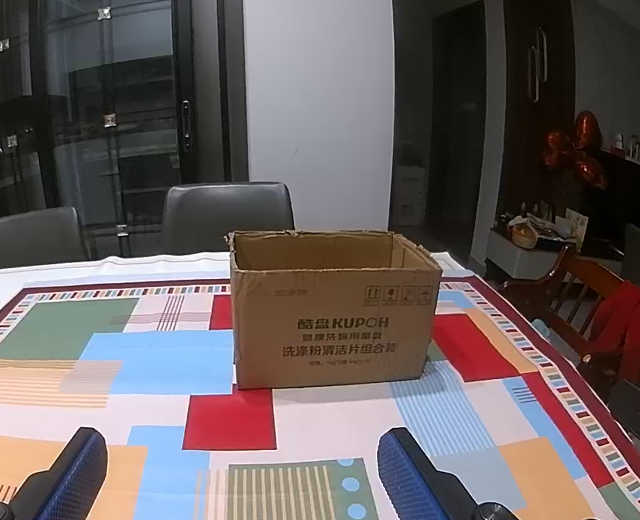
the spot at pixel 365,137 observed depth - 158 centimeters
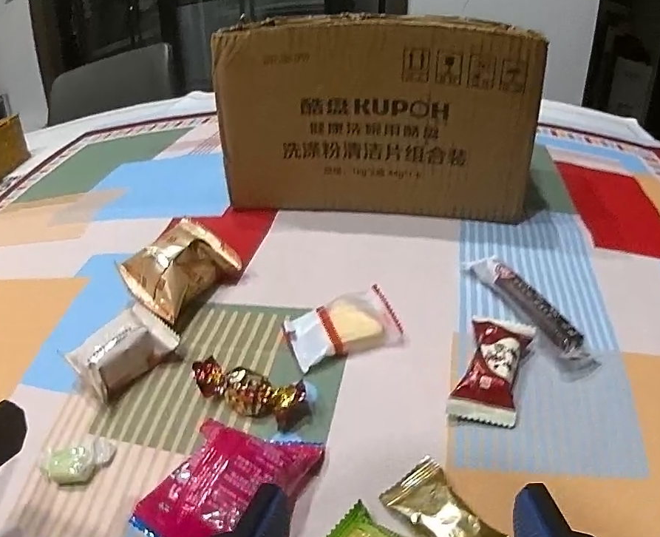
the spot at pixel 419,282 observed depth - 29 centimeters
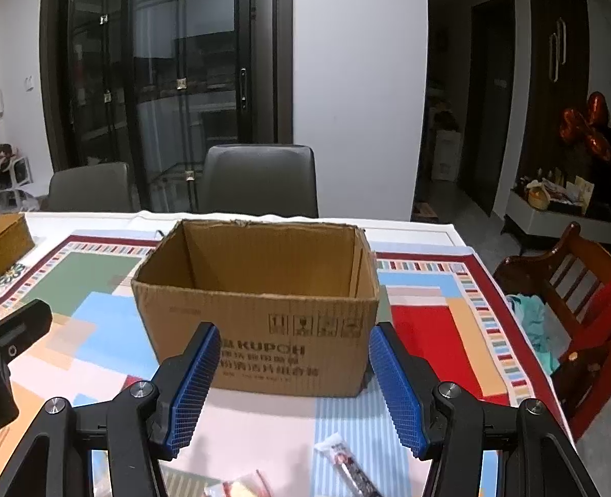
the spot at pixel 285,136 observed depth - 138 centimeters
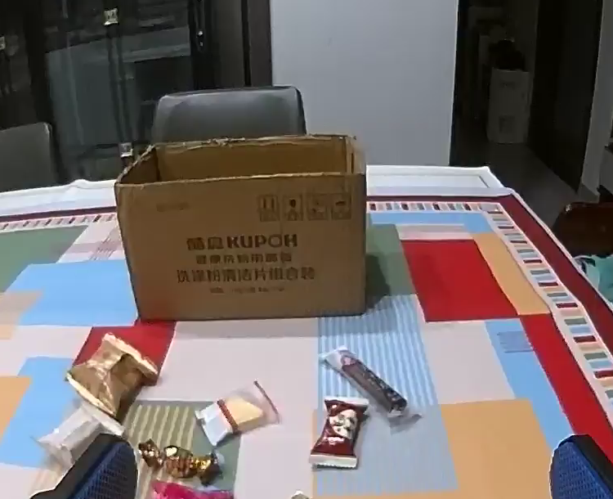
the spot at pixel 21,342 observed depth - 48 centimeters
